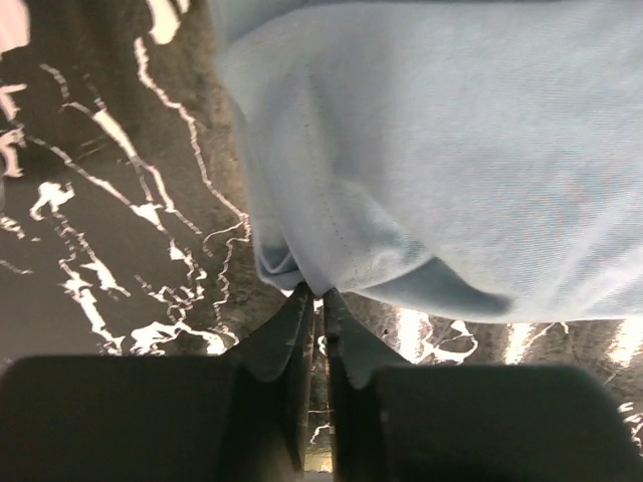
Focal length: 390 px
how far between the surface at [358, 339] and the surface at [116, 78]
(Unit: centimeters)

approximately 10.4 centimeters

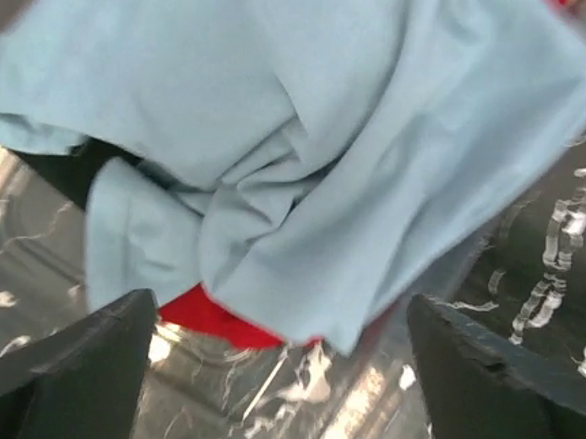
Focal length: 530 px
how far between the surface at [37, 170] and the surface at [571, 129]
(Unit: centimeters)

approximately 29.6 centimeters

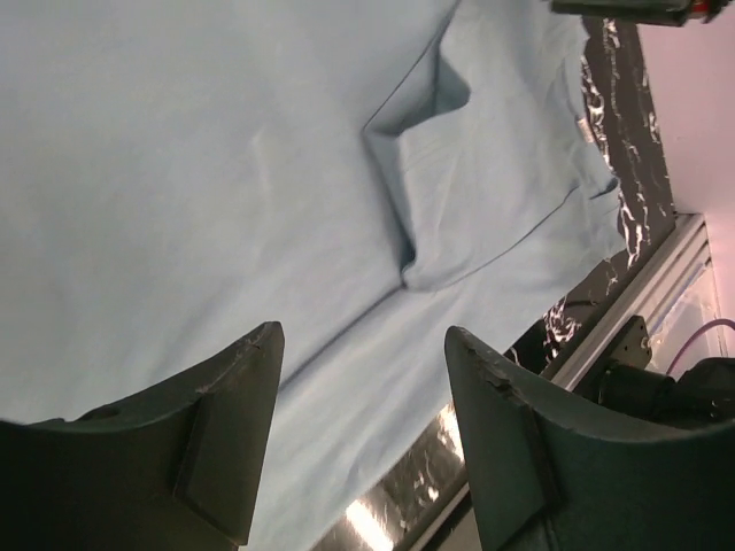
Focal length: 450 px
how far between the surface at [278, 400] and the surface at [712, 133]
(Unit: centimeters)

approximately 61.0 centimeters

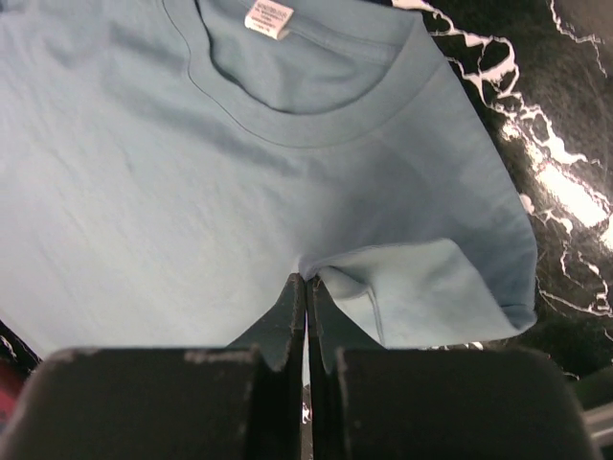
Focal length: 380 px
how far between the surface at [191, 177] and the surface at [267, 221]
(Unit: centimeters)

approximately 7.7 centimeters

